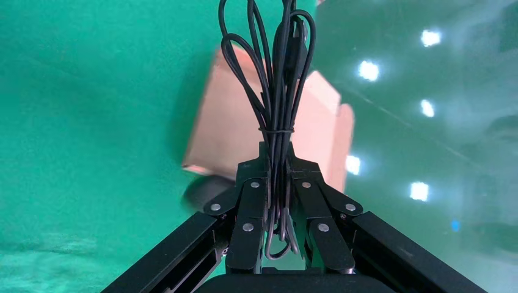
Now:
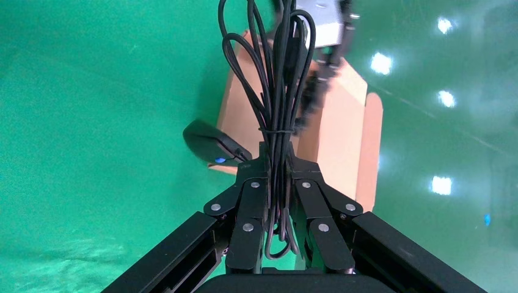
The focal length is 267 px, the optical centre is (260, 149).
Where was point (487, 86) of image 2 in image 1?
[465, 99]
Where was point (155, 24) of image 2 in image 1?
[137, 28]
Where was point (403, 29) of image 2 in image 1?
[385, 40]
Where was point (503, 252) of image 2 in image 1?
[470, 257]
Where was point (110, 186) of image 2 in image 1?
[86, 183]
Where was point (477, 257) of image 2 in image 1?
[445, 262]
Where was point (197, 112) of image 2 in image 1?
[173, 117]
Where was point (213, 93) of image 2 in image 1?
[191, 96]
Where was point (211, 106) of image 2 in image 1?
[188, 109]
